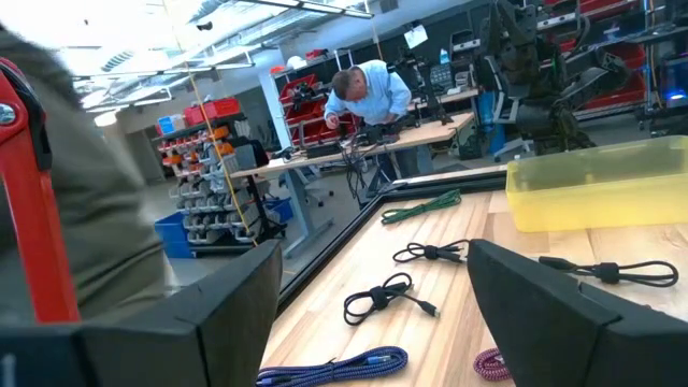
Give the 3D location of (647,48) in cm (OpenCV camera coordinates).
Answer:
(295.1, -145.4, 338.3)

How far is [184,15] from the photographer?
458.7 centimetres

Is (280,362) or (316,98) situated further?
(316,98)

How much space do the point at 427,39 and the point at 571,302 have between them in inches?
204.71

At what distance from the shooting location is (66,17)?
3.991 meters

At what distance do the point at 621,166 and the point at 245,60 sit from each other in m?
5.417

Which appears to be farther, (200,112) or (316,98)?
(316,98)

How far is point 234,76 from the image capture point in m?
5.162

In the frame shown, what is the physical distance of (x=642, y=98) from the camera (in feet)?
11.611

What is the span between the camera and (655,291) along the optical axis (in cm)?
34.1

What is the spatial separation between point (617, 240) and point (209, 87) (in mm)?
5506

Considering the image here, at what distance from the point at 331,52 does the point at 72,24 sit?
10.475 feet

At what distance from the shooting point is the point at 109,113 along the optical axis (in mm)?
4713

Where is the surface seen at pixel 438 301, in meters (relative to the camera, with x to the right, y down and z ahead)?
(0.112, 0.128, 0.426)

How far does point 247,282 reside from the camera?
0.078m

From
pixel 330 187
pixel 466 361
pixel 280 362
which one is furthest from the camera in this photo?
pixel 330 187

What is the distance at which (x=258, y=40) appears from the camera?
17.053 ft
